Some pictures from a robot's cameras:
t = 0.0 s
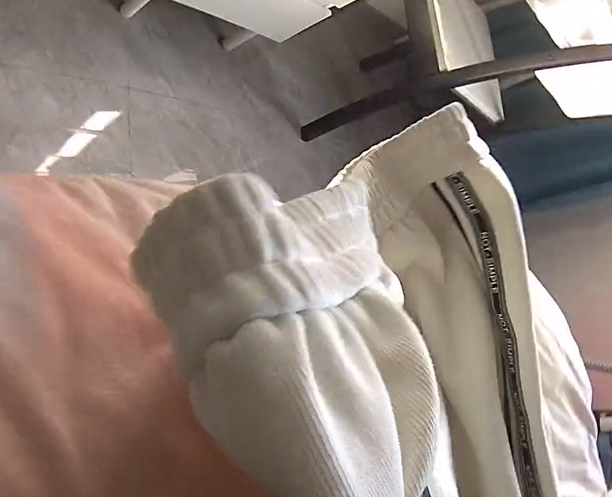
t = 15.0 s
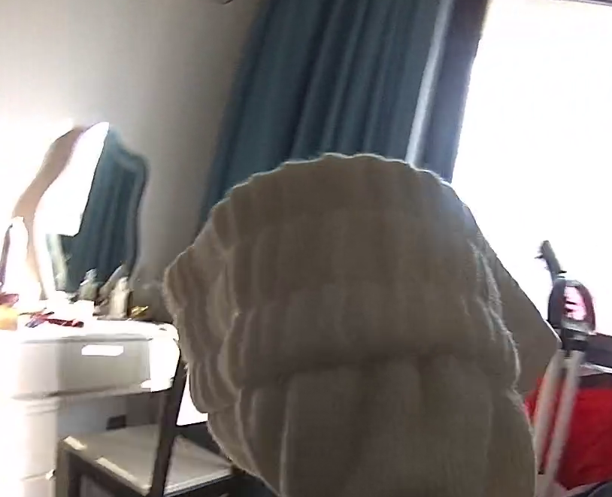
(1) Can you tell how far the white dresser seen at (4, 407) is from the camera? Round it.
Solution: About 1.0 m
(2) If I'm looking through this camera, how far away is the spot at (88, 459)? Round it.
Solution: About 1.4 m
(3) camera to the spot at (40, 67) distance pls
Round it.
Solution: About 1.4 m
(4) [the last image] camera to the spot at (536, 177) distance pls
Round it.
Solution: About 1.8 m
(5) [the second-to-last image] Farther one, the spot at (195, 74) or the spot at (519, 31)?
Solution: The spot at (519, 31)
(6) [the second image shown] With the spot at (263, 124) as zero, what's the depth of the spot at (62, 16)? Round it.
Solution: About -0.6 m
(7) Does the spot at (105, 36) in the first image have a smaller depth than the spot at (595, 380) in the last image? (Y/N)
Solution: Y
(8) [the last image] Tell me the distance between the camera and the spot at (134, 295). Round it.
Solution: About 1.8 m
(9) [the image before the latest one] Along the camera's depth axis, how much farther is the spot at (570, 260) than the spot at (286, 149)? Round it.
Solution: About 0.3 m
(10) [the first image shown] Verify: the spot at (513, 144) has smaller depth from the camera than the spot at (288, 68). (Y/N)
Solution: N
